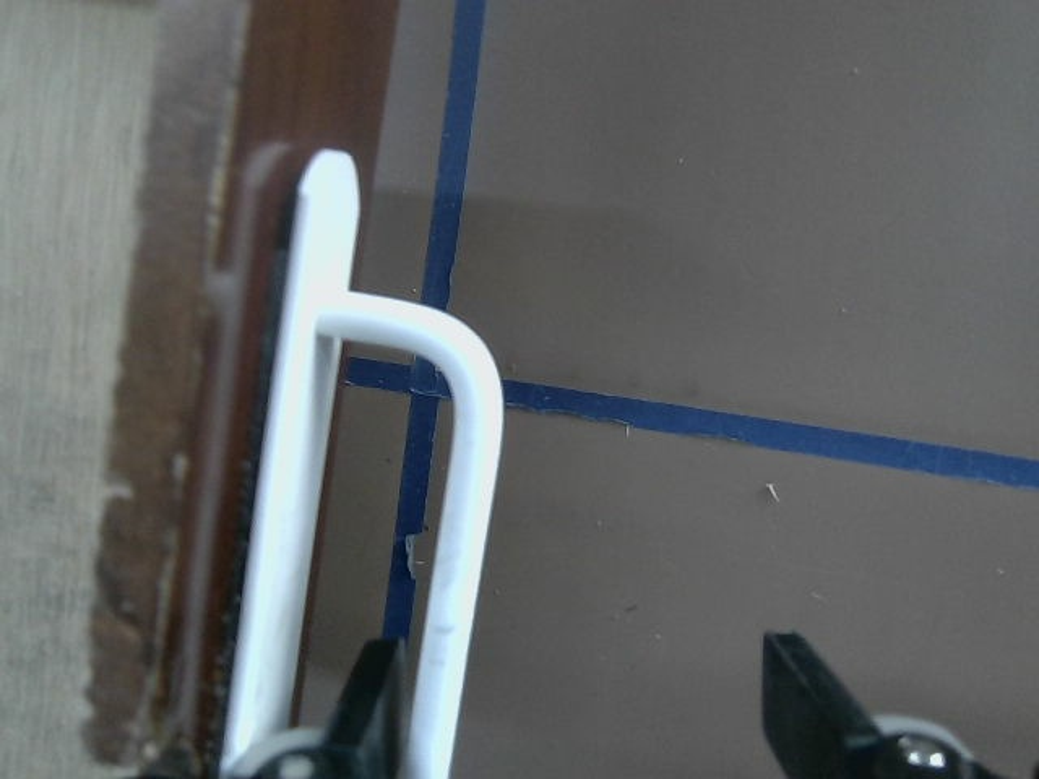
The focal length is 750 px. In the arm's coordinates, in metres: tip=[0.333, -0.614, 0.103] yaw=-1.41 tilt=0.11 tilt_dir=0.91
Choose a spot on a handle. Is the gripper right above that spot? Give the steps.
Handle: at (327, 315)
Going straight down, the gripper lands at: (582, 547)
Error right in the picture ≈ -0.036 m
Error up in the picture ≈ 0.072 m
Picture right, in the arm's axes = (cos(yaw), sin(yaw)) = (cos(-1.41), sin(-1.41)) = (0.160, -0.987)
Picture up, in the arm's axes = (-sin(yaw), cos(yaw)) = (0.987, 0.160)
Move = error right × picture right + error up × picture up = -0.036 × (0.160, -0.987) + 0.072 × (0.987, 0.160) = (0.065, 0.047) m
Goal = tip + move = (0.333, -0.614) + (0.065, 0.047) = (0.398, -0.567) m
Length of the move = √(0.065² + 0.047²) = 0.080 m
Lined up (within 0.02 m)? 0.080 ≥ 0.02, so no
